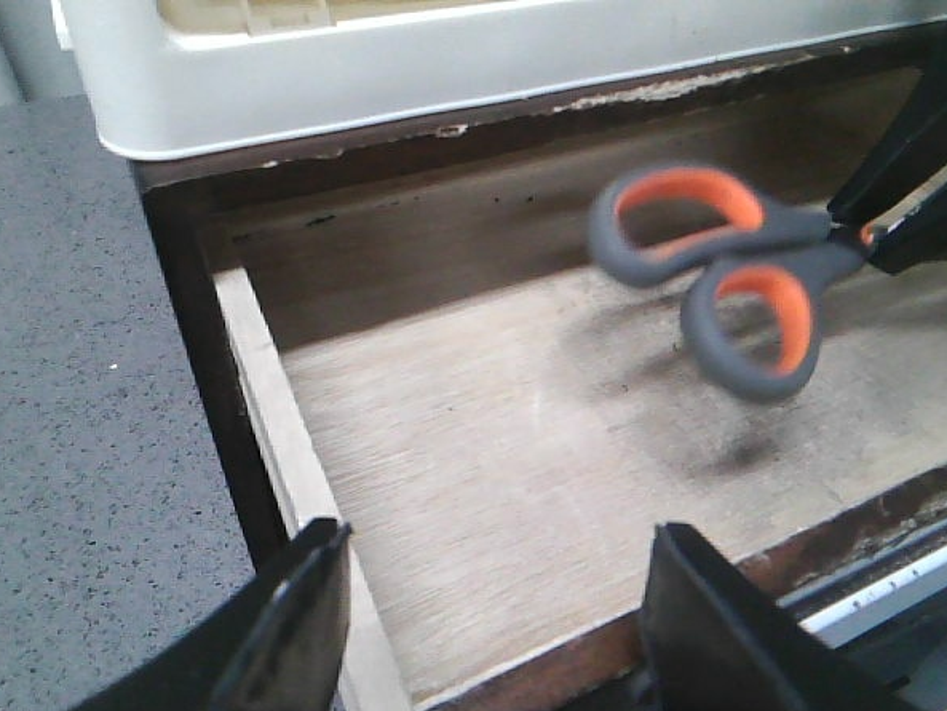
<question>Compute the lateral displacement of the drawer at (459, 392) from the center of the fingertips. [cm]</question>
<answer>Left by 1.3 cm.</answer>
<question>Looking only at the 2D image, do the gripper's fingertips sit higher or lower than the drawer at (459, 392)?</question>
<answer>Lower.</answer>
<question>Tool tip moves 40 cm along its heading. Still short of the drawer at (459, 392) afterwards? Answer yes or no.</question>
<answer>No.</answer>
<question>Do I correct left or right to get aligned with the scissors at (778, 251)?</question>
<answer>Right.</answer>
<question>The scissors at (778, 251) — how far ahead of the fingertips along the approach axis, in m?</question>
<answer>0.150 m.</answer>
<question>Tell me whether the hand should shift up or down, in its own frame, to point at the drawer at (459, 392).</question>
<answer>Down.</answer>
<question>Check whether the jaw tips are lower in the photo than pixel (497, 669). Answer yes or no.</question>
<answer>No.</answer>
